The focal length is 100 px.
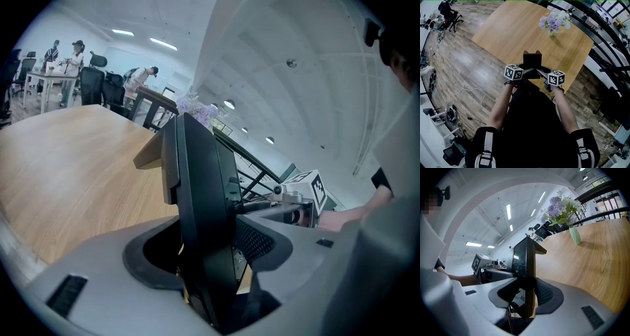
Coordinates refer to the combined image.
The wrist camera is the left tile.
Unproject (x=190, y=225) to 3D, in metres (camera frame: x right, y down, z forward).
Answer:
(-0.017, 0.053, 0.083)

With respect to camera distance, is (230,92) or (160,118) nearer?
(160,118)

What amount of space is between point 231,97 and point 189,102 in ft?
17.607

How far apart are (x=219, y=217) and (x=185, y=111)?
0.911 ft

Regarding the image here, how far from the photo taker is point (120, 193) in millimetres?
209

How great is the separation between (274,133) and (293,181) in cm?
612.1

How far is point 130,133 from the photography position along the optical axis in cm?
45.6

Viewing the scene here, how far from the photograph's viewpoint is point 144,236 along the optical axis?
2.33 inches

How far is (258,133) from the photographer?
18.132ft

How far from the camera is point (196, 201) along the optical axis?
0.292ft

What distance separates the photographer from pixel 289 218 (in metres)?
0.104

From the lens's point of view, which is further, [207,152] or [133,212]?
[133,212]

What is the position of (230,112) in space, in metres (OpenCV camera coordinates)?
(1.208, -3.194, 5.215)

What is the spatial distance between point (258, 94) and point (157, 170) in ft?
15.217

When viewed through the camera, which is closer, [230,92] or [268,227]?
[268,227]

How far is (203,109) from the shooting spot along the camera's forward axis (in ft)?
1.016

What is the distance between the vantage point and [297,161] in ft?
16.188

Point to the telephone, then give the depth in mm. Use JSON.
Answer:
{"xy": [200, 196], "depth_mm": 94}
